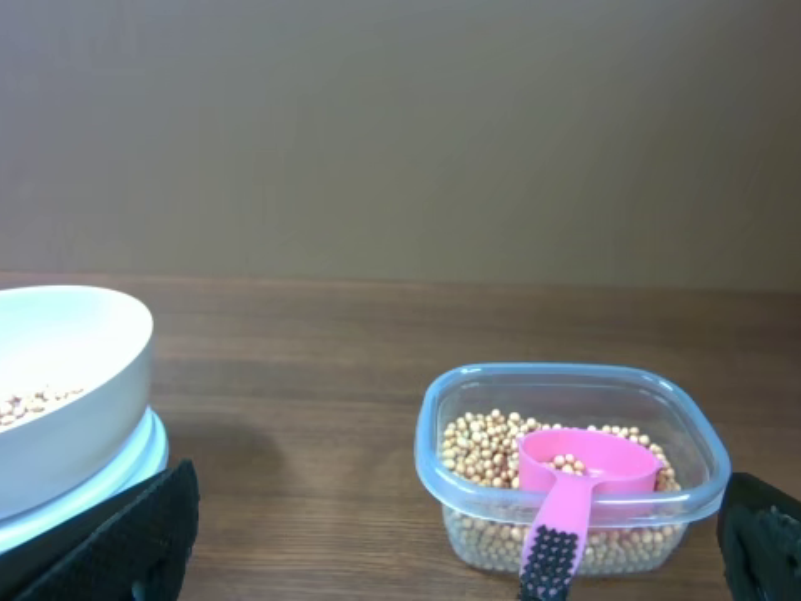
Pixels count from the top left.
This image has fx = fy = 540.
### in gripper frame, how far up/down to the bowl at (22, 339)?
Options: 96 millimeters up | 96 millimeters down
96 millimeters down

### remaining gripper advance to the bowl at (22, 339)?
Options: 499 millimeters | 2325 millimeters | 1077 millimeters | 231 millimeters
231 millimeters

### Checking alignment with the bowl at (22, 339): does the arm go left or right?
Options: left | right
left

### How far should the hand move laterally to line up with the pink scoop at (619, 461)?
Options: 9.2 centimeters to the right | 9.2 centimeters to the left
9.2 centimeters to the right

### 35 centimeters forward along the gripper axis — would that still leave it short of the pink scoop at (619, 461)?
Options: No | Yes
No

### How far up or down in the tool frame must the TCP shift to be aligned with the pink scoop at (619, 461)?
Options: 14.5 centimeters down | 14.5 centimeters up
14.5 centimeters down

